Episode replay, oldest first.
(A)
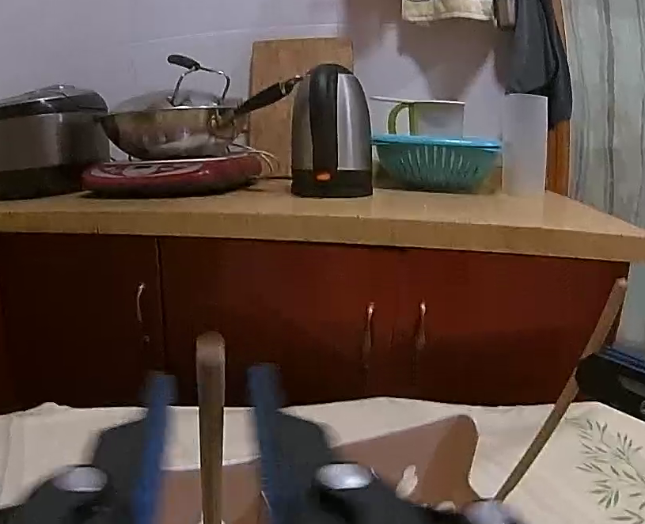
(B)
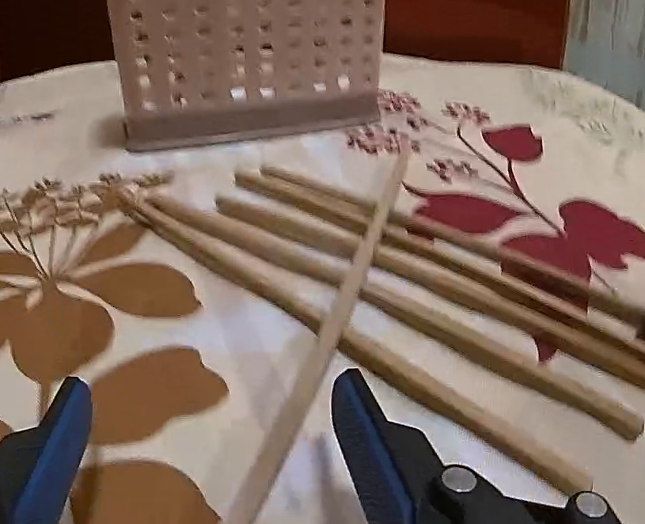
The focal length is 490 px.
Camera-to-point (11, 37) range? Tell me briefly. Looks like 773 mm.
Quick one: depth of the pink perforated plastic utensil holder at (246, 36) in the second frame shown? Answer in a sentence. It's 272 mm away.
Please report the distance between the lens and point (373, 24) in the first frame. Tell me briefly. Around 1114 mm.
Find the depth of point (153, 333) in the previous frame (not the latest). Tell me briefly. About 754 mm from the camera.
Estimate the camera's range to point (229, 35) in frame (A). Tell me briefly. 1158 mm, roughly.
